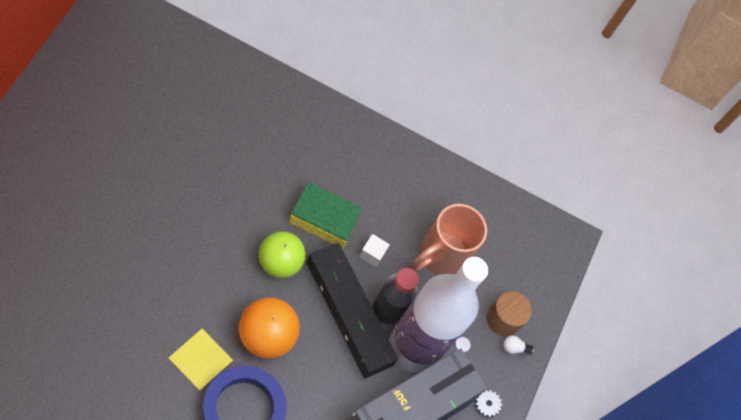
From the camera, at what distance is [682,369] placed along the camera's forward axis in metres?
2.01

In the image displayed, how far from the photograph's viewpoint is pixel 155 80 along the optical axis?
1714 mm

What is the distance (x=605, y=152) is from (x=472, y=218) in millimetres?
1331

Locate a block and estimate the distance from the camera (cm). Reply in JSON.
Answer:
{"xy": [374, 250], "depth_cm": 164.2}

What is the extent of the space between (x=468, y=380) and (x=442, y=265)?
0.628 feet

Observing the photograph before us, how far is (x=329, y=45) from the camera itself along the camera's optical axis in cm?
284.7

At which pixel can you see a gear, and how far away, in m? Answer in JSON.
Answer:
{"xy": [492, 402], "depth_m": 1.600}

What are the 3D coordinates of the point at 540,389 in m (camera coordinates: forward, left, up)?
(2.587, -0.380, -0.402)

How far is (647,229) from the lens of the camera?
2.82 meters

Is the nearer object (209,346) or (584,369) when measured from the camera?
(209,346)

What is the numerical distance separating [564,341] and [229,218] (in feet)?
4.02

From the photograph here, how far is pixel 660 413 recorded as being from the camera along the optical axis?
6.582 ft

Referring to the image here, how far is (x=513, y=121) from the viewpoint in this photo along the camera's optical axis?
9.402 ft

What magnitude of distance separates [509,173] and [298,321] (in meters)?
1.34

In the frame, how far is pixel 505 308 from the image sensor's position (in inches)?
63.98

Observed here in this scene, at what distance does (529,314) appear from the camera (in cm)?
162.9

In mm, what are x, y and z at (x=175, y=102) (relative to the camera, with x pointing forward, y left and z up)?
(1706, 288, 158)

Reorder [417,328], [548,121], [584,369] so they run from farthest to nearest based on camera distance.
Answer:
[548,121]
[584,369]
[417,328]

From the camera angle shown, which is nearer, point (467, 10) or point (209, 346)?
point (209, 346)
